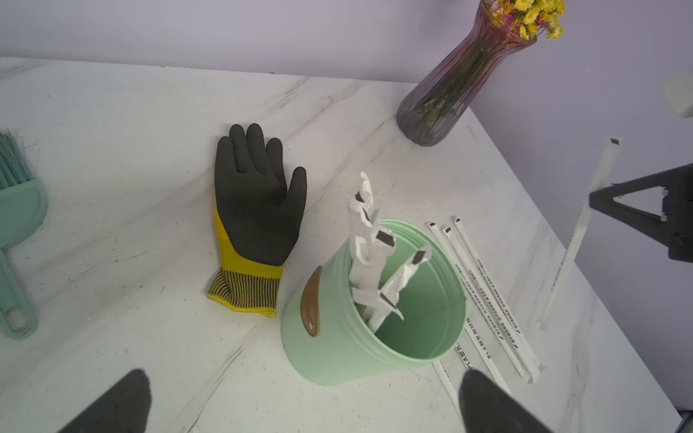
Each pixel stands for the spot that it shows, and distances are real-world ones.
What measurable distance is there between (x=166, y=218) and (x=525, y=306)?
1.769 feet

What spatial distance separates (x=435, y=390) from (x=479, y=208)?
0.329 m

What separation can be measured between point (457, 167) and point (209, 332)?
0.525m

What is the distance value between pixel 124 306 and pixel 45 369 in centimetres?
6.8

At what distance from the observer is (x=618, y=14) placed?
0.610 meters

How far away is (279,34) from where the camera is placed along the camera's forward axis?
1.610ft

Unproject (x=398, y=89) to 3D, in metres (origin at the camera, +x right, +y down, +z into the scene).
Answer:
(0.105, -0.254, 0.677)

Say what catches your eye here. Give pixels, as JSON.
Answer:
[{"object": "single straw", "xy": [576, 236]}]

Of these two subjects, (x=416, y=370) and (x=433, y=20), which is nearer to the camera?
(x=416, y=370)

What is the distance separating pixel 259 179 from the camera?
38.0cm

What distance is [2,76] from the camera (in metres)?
0.305

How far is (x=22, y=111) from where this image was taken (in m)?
0.301

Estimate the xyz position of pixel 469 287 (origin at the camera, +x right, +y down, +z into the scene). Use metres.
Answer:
(0.181, 0.098, 0.496)

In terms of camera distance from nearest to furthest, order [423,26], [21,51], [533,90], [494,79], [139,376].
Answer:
[139,376], [21,51], [423,26], [533,90], [494,79]

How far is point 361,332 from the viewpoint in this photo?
208mm

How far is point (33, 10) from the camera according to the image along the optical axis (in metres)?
0.318

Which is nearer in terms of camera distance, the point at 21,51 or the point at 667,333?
the point at 21,51

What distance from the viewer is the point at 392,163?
551 mm
